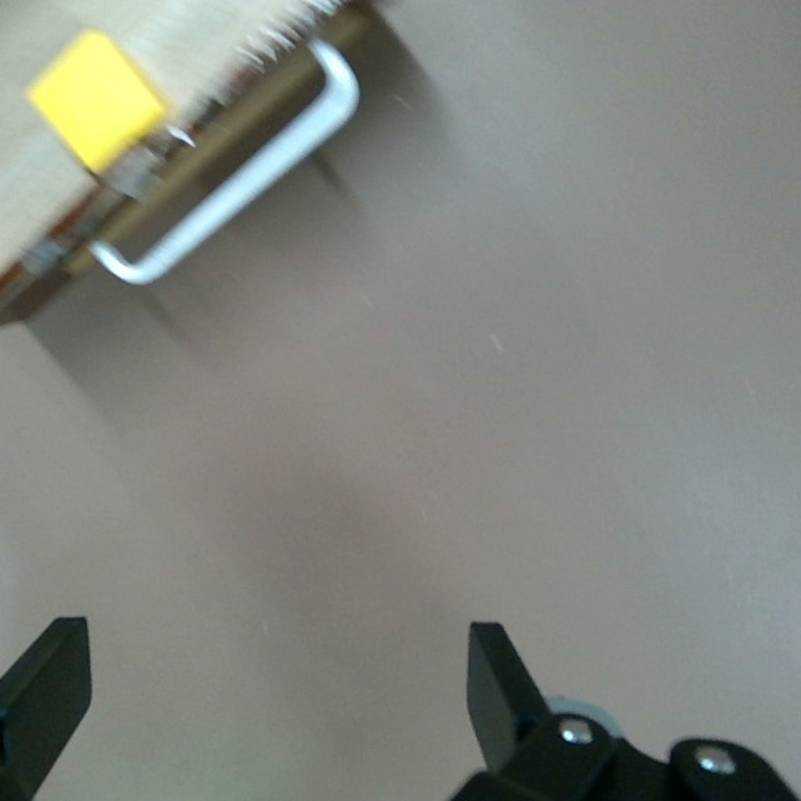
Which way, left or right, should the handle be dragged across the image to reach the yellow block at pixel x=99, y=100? left
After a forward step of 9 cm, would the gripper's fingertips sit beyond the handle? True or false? false
